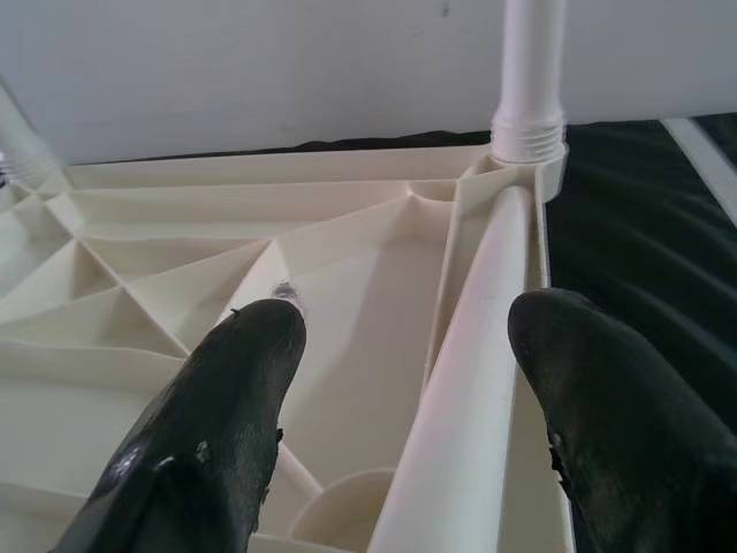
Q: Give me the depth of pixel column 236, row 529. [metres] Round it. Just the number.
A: 0.07
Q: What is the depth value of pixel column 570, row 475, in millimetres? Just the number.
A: 74
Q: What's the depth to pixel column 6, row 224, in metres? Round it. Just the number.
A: 0.35
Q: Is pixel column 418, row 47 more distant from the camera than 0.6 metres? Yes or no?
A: no
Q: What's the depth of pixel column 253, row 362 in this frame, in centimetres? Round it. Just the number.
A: 8
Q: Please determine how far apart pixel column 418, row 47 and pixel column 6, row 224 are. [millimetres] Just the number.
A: 349
